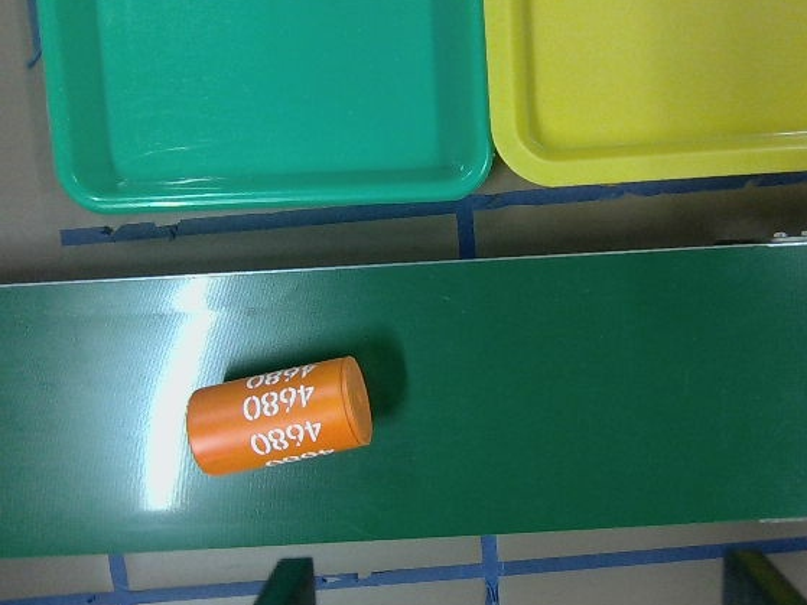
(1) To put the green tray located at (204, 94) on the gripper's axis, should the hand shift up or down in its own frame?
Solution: It's up in the gripper's frame.
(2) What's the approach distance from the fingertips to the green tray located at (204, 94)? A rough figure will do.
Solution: 0.26m forward.
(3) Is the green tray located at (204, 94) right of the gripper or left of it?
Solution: The answer is left.
